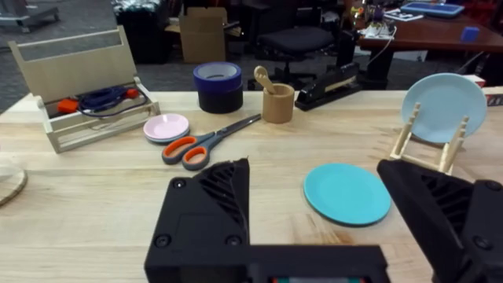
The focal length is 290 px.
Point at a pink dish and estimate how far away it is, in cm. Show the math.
Position in the image: (167, 126)
Edges: (144, 126), (188, 126)
Apparent size = 188 - 144 = 44 px
True size ≈ 7.7 cm
Depth = focal length · true size / apparent size = 290 · 7.7 / 44 = 50.8 cm
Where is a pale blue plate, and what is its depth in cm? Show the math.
Position in the image: (449, 97)
Edges: (444, 73), (444, 141)
Apparent size = 141 - 73 = 68 px
True size ≈ 11.3 cm
Depth = focal length · true size / apparent size = 290 · 11.3 / 68 = 48.2 cm
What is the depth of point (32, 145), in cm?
49.7
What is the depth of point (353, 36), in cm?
136.9
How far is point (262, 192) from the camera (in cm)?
40.5
